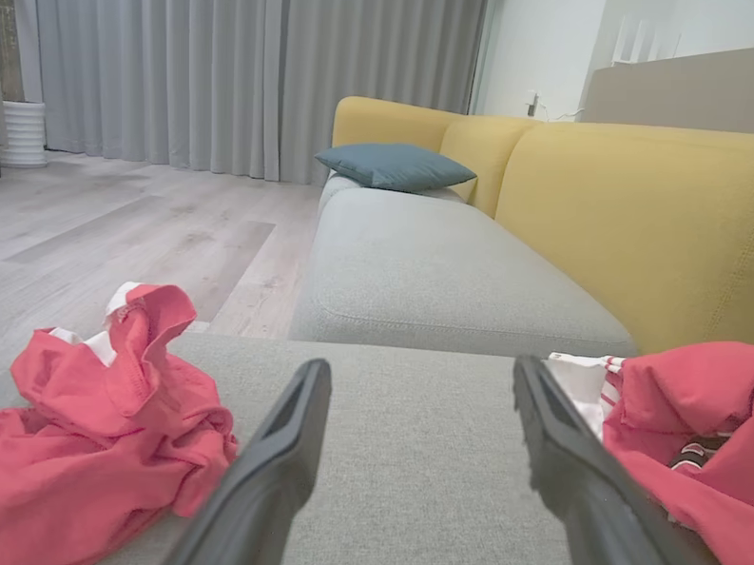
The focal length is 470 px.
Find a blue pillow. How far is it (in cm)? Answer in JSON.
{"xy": [391, 166], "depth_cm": 167.6}
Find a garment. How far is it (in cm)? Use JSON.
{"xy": [720, 409], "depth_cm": 28.8}
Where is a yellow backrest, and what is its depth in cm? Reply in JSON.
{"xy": [728, 233], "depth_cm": 66.4}
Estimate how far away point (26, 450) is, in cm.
24.7
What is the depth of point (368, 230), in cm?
100.8
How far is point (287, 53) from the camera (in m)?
3.25
